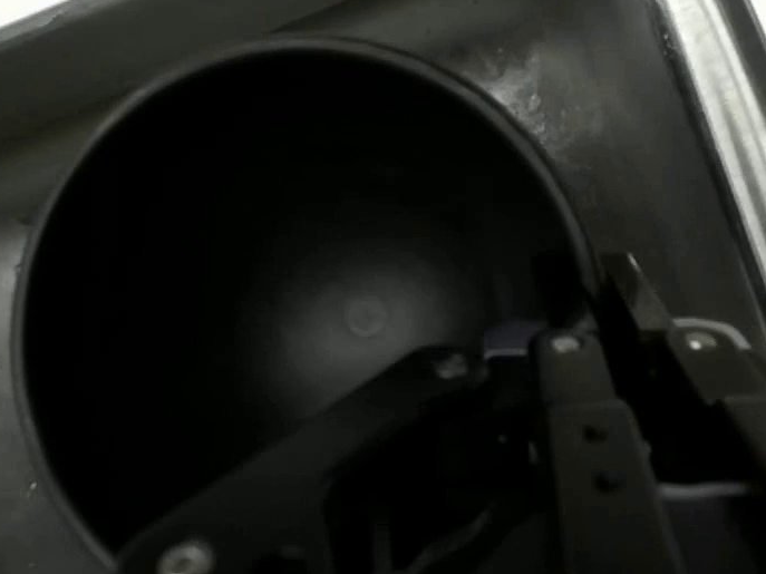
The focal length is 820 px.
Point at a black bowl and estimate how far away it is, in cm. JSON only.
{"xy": [309, 222], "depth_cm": 20.2}
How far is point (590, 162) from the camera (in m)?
0.331
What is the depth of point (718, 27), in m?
0.225
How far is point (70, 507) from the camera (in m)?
0.150
